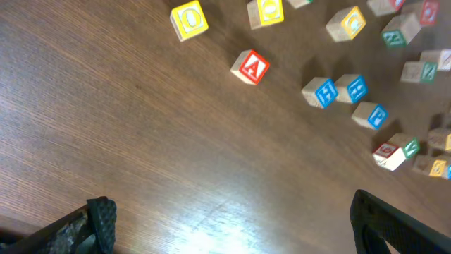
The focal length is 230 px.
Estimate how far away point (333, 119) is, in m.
0.362
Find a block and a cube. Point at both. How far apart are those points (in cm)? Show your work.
Block: at (345, 25), depth ≈ 29.5 cm
Cube: at (351, 84), depth ≈ 31.8 cm
Difference in the image plane ≈ 7.4 cm
Depth difference = 31.8 − 29.5 = 2.3 cm
Straight-line distance = √(difference in the image plane² + depth difference²) = √(7.4² + 2.3²) = 7.7 cm
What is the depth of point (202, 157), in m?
0.312
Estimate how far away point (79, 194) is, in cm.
27.7
